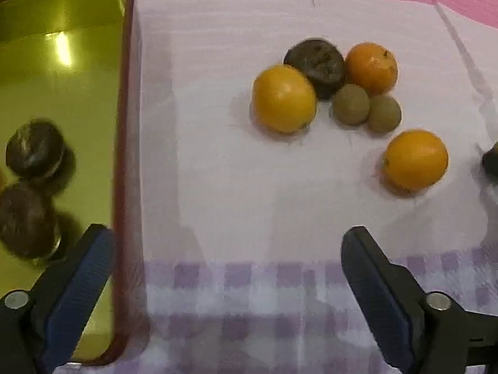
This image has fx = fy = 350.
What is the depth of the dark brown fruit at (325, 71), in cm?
22.6
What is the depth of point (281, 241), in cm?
17.3
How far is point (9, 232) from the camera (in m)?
0.144
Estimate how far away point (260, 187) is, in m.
0.190
